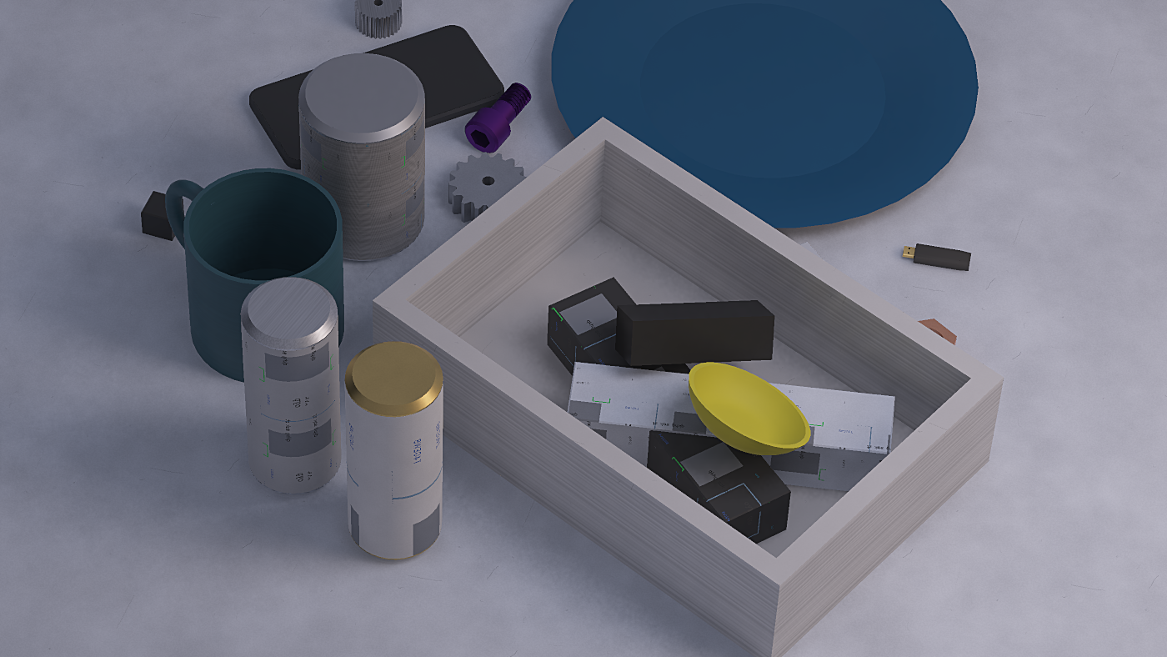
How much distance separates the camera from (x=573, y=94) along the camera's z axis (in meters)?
2.31

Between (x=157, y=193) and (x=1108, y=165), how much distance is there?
0.59 meters

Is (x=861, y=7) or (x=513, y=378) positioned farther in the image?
(x=861, y=7)

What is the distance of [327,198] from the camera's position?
215.0cm

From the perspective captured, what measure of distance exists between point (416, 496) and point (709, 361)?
0.20m

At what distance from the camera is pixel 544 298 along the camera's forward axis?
7.275 ft

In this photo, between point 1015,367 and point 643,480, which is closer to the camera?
point 643,480

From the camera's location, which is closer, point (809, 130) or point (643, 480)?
point (643, 480)

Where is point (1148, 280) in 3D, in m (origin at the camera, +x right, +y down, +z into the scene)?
(0.342, -0.029, 2.248)

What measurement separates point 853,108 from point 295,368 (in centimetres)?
47.2

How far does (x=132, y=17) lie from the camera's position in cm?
236.8

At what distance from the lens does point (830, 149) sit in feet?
7.56

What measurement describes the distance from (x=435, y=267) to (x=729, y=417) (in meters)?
0.19

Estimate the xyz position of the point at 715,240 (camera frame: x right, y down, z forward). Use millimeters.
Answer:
(78, -52, 2188)

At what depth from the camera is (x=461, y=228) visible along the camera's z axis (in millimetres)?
2257

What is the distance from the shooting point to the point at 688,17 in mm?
2379

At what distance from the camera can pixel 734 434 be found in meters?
2.05
